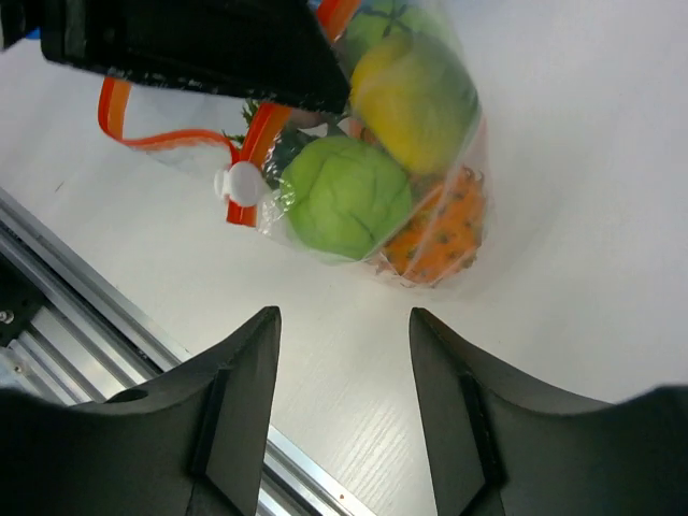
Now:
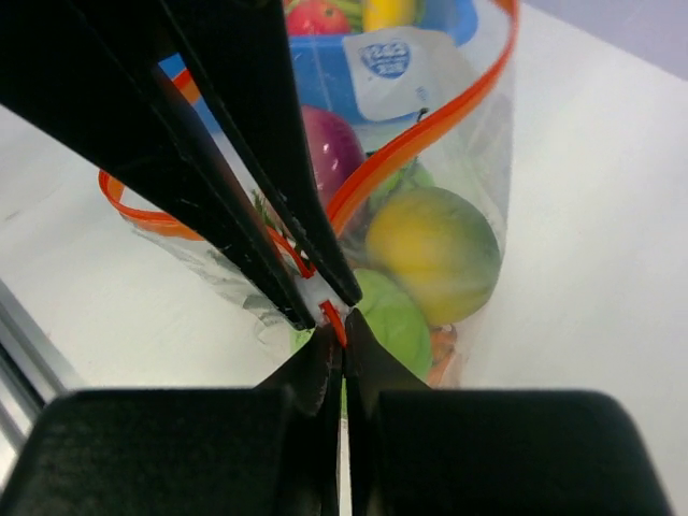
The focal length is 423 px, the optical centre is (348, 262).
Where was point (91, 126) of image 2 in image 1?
moved
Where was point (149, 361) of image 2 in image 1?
[203, 298]
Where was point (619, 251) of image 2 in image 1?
[669, 108]
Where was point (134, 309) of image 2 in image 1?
[180, 254]
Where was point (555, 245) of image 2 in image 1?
[589, 116]
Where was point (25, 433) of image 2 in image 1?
[123, 368]
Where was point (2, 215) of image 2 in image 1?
[52, 188]
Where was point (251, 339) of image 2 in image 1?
[285, 265]
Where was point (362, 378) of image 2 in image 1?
on the gripper
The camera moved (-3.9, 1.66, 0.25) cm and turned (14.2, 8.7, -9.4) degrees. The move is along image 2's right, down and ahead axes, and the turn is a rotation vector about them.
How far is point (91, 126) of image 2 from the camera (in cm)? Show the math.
In image 1: it moved, so can't triangulate
Depth by eye ≈ 6.0 cm
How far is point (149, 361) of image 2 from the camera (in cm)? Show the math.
In image 1: (203, 298)
Lens distortion: small
Corrected for the turn = (203, 298) rotated by (-14.2, -8.7, 9.4) degrees = (104, 381)
Parallax in x = 104 − 149 = -45 px
Pixels from centre = 104 − 348 = -244 px
Depth = (focal length × move right − pixels from centre × move ahead) ÷ parallax = (423 × (-3.9) − (-244) × 0.25) ÷ (-45) = (-1649.7 − (-61)) ÷ (-45) = -1588.7 ÷ (-45) = 35.3 cm
